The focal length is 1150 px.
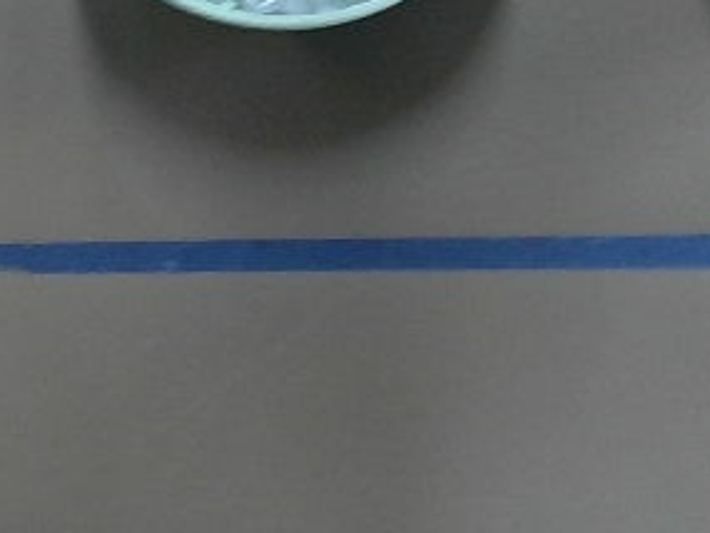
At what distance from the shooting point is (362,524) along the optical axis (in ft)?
1.16

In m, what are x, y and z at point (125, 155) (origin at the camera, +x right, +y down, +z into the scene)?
(-0.072, -0.034, 0.355)

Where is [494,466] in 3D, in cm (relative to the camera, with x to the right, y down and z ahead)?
(4.0, 5.9, 35.5)

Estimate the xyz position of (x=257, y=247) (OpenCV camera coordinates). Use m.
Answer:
(-0.030, -0.006, 0.355)

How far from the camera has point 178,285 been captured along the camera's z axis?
0.35 meters

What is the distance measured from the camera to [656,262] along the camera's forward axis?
0.35 metres

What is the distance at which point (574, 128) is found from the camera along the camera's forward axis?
0.36m

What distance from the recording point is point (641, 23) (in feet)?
1.17

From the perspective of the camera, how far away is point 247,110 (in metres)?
0.36

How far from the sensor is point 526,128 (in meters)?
0.36

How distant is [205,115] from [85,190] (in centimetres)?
4.4

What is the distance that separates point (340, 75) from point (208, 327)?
0.289 feet

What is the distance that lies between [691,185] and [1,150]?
0.695 ft

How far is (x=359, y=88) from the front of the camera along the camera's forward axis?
1.167 feet

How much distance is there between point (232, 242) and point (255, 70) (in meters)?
0.05

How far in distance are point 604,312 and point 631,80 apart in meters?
0.07

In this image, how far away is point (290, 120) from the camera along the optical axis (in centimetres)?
35.6

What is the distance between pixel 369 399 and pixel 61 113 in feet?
0.43
